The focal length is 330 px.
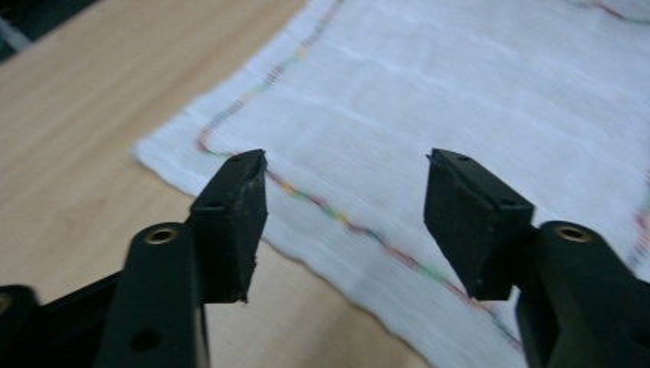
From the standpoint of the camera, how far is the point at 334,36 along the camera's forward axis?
0.245m

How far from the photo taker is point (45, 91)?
0.247 meters

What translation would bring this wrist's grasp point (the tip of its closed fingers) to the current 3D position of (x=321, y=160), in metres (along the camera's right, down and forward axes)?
(-0.007, -0.009, 0.085)

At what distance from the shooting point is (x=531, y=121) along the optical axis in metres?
0.192

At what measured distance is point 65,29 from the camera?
283 millimetres

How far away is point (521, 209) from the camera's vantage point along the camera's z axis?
6.9 centimetres

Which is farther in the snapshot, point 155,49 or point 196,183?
point 155,49

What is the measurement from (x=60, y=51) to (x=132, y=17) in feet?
0.206

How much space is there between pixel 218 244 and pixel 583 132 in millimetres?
206

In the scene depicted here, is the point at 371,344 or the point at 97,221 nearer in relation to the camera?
the point at 371,344

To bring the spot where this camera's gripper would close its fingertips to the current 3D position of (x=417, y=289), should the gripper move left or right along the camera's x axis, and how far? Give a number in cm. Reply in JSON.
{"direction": "right", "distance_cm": 3.8}

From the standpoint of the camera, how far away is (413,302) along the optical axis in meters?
0.151

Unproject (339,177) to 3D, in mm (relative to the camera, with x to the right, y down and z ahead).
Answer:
(8, -4, 186)

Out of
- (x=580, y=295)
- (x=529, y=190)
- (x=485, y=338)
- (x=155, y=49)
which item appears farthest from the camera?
(x=155, y=49)

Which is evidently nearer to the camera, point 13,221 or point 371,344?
point 371,344

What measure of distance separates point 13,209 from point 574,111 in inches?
13.24

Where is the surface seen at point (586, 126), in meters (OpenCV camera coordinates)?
(0.148, -0.033, 0.187)

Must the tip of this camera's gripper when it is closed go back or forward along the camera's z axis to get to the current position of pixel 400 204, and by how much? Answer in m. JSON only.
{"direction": "forward", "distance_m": 0.067}

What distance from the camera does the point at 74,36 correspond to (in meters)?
0.278

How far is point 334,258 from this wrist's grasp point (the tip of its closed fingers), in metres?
0.070

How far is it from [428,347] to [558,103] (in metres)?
0.161

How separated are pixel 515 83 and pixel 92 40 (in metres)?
0.323

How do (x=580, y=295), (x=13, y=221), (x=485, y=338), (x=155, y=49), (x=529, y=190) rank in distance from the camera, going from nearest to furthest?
(x=580, y=295)
(x=485, y=338)
(x=529, y=190)
(x=13, y=221)
(x=155, y=49)

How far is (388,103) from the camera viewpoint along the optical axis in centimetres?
20.9

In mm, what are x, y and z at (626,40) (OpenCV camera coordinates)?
(196, -93, 215)

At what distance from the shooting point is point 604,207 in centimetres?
16.3

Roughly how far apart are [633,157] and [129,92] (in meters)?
0.314
